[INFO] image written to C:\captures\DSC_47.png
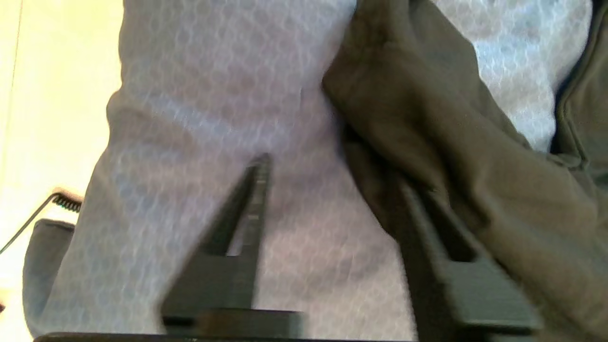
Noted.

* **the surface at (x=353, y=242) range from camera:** 15.1 centimeters
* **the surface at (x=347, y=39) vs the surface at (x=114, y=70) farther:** The surface at (x=114, y=70)
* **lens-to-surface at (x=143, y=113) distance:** 13.5 centimeters
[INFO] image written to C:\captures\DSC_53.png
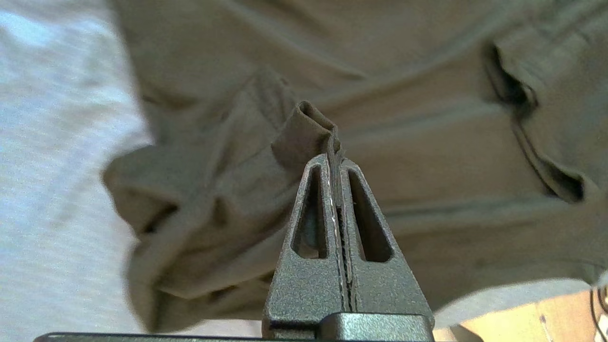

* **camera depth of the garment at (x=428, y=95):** 26.8 centimeters
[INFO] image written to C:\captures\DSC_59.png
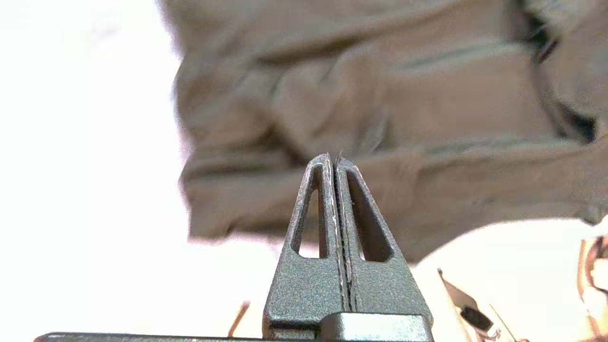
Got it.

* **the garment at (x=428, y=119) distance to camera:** 28.5 centimeters
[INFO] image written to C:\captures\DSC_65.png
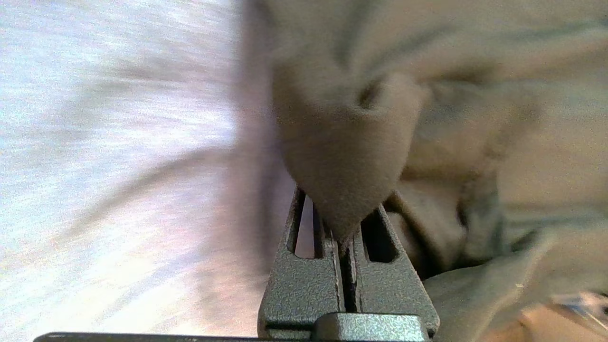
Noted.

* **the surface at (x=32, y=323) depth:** 11.0 centimeters
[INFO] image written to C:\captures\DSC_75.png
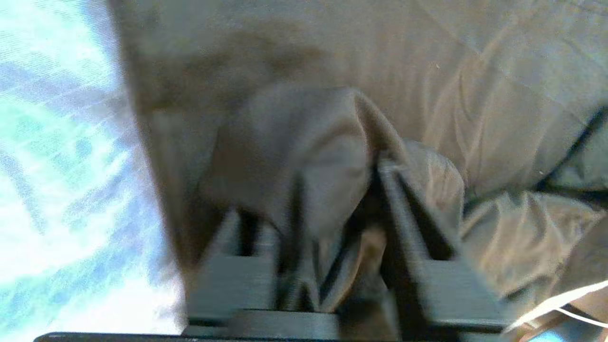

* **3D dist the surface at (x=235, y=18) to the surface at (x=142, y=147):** 6.5 centimeters
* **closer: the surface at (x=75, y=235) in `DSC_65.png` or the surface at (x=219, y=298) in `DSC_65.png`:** The surface at (x=75, y=235) in `DSC_65.png`
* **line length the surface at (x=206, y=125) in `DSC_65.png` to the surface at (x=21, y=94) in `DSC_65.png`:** 5.8 centimeters
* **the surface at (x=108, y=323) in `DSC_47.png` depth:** 14.8 centimeters
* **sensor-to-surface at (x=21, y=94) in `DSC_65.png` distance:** 9.8 centimeters
